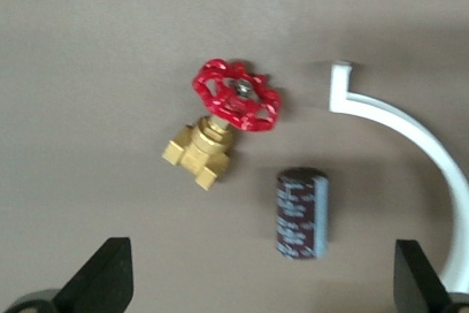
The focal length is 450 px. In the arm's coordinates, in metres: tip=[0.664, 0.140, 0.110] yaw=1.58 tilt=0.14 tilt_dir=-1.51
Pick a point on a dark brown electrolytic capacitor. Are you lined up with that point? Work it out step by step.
Dark brown electrolytic capacitor: pixel (301, 212)
Where the gripper would land: (294, 192)
Gap right in the picture ~ 0.004 m
Gap up in the picture ~ -0.011 m
Picture right, in the arm's axes = (cos(yaw), sin(yaw)) = (cos(1.58), sin(1.58)) = (-0.009, 1.000)
Picture up, in the arm's axes = (-sin(yaw), cos(yaw)) = (-1.000, -0.009)
Move = gap right * picture right + gap up * picture up = 0.004 * (-0.009, 1.000) + (-0.011) * (-1.000, -0.009) = (0.011, 0.004) m
New position = tip + move = (0.664, 0.140) + (0.011, 0.004) = (0.675, 0.144) m
Distance to move = sqrt(0.011**2 + 0.004**2) = 0.012 m
Lined up (within 0.02 m)? 0.012 < 0.02, so yes
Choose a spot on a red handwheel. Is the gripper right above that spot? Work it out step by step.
Red handwheel: pixel (225, 114)
Where the gripper would land: (294, 192)
Gap right in the picture ~ -0.031 m
Gap up in the picture ~ 0.047 m
Picture right, in the arm's axes = (cos(yaw), sin(yaw)) = (cos(1.58), sin(1.58)) = (-0.009, 1.000)
Picture up, in the arm's axes = (-sin(yaw), cos(yaw)) = (-1.000, -0.009)
Move = gap right * picture right + gap up * picture up = -0.031 * (-0.009, 1.000) + 0.047 * (-1.000, -0.009) = (-0.047, -0.031) m
New position = tip + move = (0.664, 0.140) + (-0.047, -0.031) = (0.617, 0.109) m
Distance to move = sqrt((-0.047)**2 + (-0.031)**2) = 0.056 m
Lined up (within 0.02 m)? 0.056 >= 0.02, so no
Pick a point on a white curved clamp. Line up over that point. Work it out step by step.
White curved clamp: pixel (461, 195)
Where the gripper would land: (294, 192)
Gap right in the picture ~ 0.091 m
Gap up in the picture ~ -0.001 m
Picture right, in the arm's axes = (cos(yaw), sin(yaw)) = (cos(1.58), sin(1.58)) = (-0.009, 1.000)
Picture up, in the arm's axes = (-sin(yaw), cos(yaw)) = (-1.000, -0.009)
Move = gap right * picture right + gap up * picture up = 0.091 * (-0.009, 1.000) + (-0.001) * (-1.000, -0.009) = (0.000, 0.091) m
New position = tip + move = (0.664, 0.140) + (0.000, 0.091) = (0.664, 0.231) m
Distance to move = sqrt(0.000**2 + 0.091**2) = 0.091 m
Lined up already (within 0.02 m)? 0.091 >= 0.02, so no
